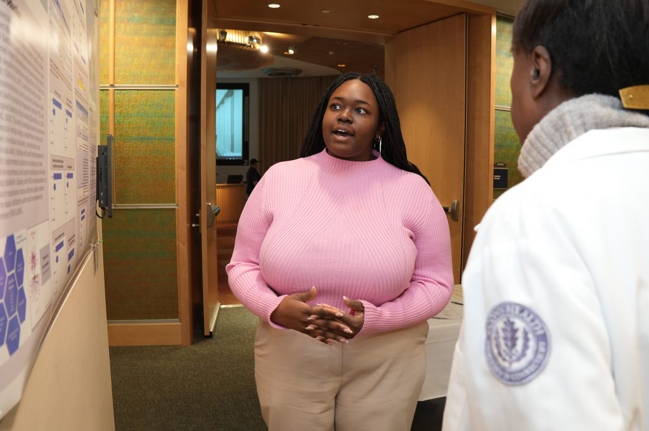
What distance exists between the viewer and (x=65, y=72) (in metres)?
1.10

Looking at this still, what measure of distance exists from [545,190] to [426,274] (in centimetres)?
112

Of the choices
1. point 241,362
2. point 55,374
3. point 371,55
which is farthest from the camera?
point 371,55

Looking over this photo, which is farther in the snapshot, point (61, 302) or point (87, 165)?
point (87, 165)

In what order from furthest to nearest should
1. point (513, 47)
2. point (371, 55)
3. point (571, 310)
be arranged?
point (371, 55) > point (513, 47) > point (571, 310)

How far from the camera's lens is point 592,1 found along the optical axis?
713 mm

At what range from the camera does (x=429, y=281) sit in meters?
1.76

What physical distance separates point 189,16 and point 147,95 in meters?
0.73

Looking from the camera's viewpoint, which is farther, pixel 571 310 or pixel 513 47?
pixel 513 47

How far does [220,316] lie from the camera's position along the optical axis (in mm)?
4875

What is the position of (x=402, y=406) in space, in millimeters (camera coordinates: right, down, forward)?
(245, 599, 1683)

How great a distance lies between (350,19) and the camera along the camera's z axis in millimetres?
4867

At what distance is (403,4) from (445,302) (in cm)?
334

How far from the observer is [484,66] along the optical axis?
4590 millimetres

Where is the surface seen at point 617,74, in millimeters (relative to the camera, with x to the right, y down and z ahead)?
(390, -188, 716)

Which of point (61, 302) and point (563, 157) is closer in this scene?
point (563, 157)

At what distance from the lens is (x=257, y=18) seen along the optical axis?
479 cm

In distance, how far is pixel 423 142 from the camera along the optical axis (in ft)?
16.7

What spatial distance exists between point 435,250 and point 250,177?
11457 millimetres

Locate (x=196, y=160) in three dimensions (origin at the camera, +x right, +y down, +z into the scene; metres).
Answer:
(-1.06, -0.45, 4.43)

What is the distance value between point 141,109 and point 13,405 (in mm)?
3468

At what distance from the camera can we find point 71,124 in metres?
1.17

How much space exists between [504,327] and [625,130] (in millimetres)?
317
